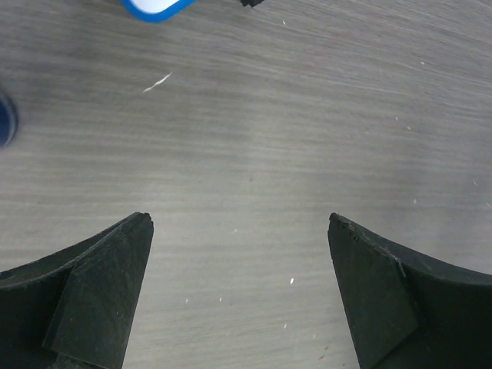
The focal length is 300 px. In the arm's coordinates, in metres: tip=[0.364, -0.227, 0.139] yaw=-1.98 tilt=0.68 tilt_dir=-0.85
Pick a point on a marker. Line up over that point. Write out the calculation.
Marker: at (147, 11)
Going straight down, the gripper lands at: (195, 171)
Offset right in the image ≈ -0.031 m
Offset up in the image ≈ 0.113 m
Image right, in the arm's axes = (cos(yaw), sin(yaw)) = (cos(-1.98), sin(-1.98)) = (-0.398, -0.917)
Image up, in the arm's axes = (-sin(yaw), cos(yaw)) = (0.917, -0.398)
Move = offset right × image right + offset up × image up = -0.031 × (-0.398, -0.917) + 0.113 × (0.917, -0.398) = (0.116, -0.017) m
Target = tip + move = (0.364, -0.227) + (0.116, -0.017) = (0.480, -0.244) m
Length of the move = √(0.116² + (-0.017)²) = 0.117 m
Lined up already (within 0.02 m)? 0.117 ≥ 0.02, so no
